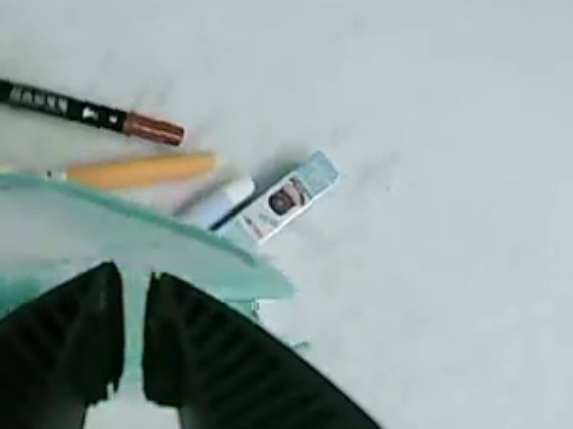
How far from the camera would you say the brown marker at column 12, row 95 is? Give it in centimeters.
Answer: 33.3 cm, roughly.
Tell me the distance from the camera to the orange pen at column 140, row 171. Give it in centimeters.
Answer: Its depth is about 34.7 cm.
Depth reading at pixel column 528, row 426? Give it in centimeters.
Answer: 38.0 cm, roughly.
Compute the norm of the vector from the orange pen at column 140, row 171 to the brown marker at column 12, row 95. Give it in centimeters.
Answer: It comes to 6.1 cm.
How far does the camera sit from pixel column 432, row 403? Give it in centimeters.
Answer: I'd say 36.7 cm.
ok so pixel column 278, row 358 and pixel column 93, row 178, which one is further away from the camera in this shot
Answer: Pixel column 93, row 178 is more distant.
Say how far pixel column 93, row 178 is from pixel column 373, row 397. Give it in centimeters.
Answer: Roughly 14.4 cm in a straight line.
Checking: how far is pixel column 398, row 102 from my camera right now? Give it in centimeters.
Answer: Maybe 40.0 cm.
